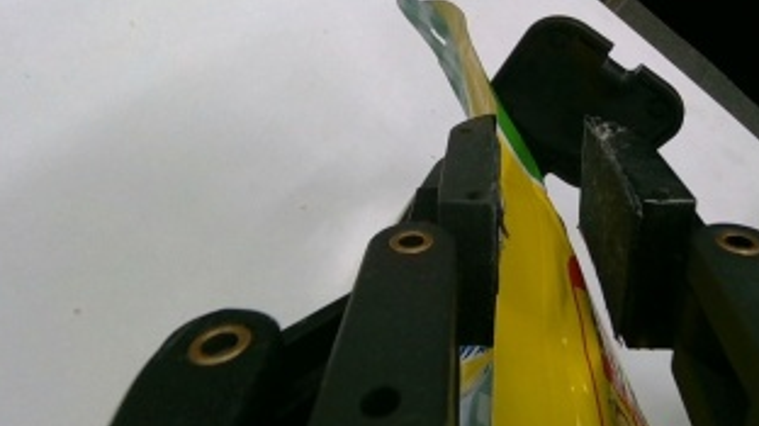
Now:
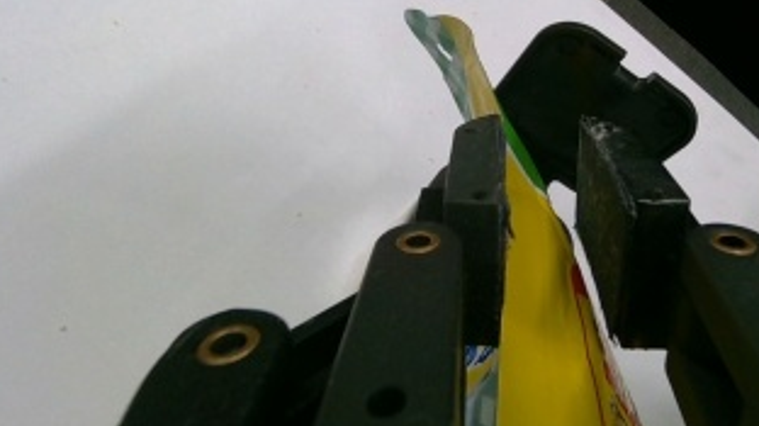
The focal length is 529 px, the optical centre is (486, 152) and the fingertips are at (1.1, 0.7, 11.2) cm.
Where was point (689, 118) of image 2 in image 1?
[676, 108]
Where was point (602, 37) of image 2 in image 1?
[589, 30]
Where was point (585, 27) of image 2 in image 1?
[572, 20]
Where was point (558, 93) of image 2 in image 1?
[552, 87]
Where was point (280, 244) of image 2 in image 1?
[285, 236]
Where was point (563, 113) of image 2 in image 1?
[558, 107]
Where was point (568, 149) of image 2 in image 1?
[565, 144]
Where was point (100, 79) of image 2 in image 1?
[116, 76]
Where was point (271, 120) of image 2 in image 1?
[277, 117]
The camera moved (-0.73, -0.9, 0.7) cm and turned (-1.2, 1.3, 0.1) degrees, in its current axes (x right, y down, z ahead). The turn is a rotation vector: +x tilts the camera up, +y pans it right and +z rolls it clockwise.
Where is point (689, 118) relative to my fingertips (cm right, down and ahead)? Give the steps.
Match in image 1: (676, 108)
Lens distortion: small
Corrected for the turn = (676, 108) rotated by (1.2, -1.3, -0.1) degrees = (663, 97)
Parallax in x = 663 - 689 = -26 px
Pixels from centre = 663 - 486 = 177 px
Depth = (focal length * move right - pixels from centre * move ahead) / parallax = (529 * (-0.73) - 177 * 0.7) / (-26) = (-386.17 - 123.9) / (-26) = -510.07 / (-26) = 19.6 cm
Right of the camera = (x - centre x) * depth / focal length = (689 - 486) * 19.6 / 529 = 7.5 cm
Down from the camera = (y - centre y) * depth / focal length = (118 - 152) * 19.6 / 529 = -1.3 cm
Offset = (right, down, depth) - fingertips = (7.5, -1.3, 19.6) - (1.1, 0.7, 11.2) = (6.4, -2.0, 8.4) cm
Between the fingers? no
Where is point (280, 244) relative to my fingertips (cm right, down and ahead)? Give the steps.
Match in image 1: (285, 236)
Lens distortion: small, but the parallax is too slight for a reliable depth
Depth by eye: about 27.1 cm
Right of the camera = (x - centre x) * depth / focal length = (280 - 486) * 27.1 / 529 = -10.6 cm
Down from the camera = (y - centre y) * depth / focal length = (244 - 152) * 27.1 / 529 = 4.7 cm
Offset = (right, down, depth) - fingertips = (-10.6, 4.7, 27.1) - (1.1, 0.7, 11.2) = (-11.7, 4.0, 15.9) cm
Between the fingers? no
